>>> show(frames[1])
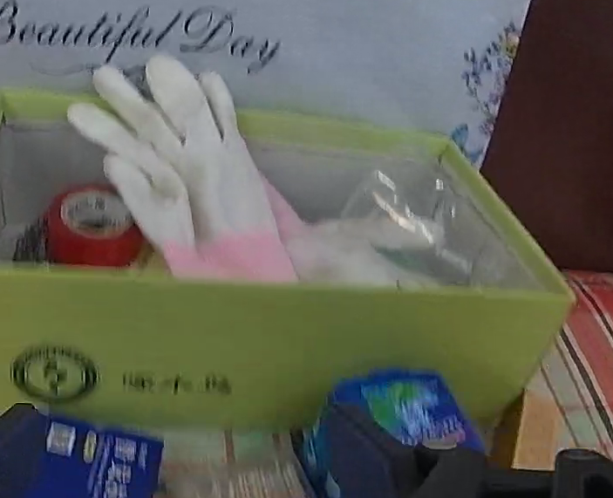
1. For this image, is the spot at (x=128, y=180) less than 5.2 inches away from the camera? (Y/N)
N.
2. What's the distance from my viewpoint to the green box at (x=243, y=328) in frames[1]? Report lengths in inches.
9.7 inches.
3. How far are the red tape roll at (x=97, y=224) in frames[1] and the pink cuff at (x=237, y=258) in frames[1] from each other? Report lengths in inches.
2.7 inches.
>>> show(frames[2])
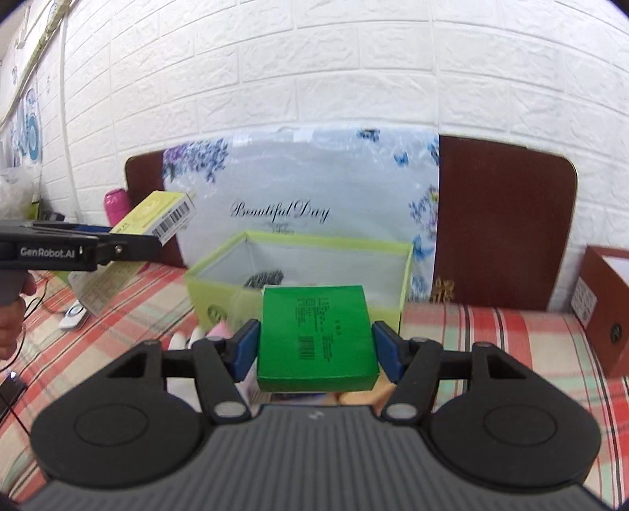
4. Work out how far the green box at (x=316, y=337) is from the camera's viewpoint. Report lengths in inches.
5.0 inches.
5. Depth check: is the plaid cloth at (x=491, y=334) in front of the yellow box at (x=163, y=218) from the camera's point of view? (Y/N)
N.
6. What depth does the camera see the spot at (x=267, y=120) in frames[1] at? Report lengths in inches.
14.4 inches.
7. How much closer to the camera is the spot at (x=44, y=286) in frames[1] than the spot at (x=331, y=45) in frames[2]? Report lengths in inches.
4.8 inches.
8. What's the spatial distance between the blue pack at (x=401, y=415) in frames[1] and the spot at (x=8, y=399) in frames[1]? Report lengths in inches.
6.3 inches.
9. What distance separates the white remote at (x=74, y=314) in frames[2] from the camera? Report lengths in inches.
15.6 inches.
